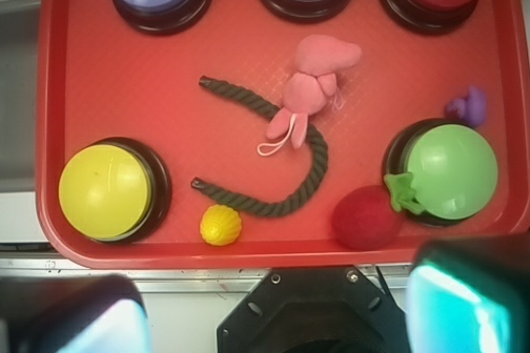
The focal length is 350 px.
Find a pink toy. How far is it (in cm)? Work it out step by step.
Position in the image: (323, 56)
Edge pixels: (292, 144), (334, 38)
Apparent size = sqrt((334 - 292)**2 + (144 - 38)**2) = 114 px
Physical size ~ 8.2 cm
Distance from the camera = focal length * physical size / apparent size = 350 * 8.2 / 114 = 25.2 cm
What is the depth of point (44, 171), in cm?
27.1
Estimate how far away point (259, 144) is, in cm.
28.7
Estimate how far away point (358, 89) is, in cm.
29.2
